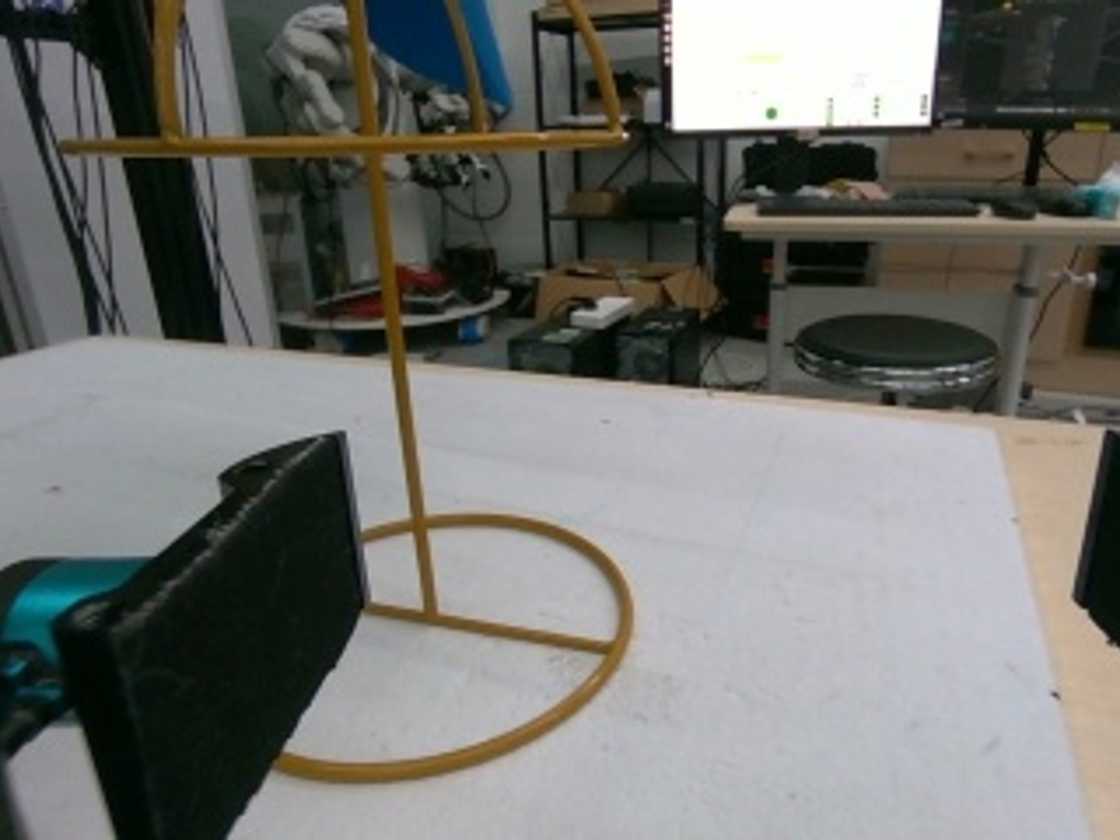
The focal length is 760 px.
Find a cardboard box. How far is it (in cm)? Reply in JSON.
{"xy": [659, 285], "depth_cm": 269.2}
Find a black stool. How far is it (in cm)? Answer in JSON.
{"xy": [911, 358], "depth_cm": 113.7}
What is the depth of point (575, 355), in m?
1.751
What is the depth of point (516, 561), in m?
0.340
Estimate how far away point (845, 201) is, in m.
1.564
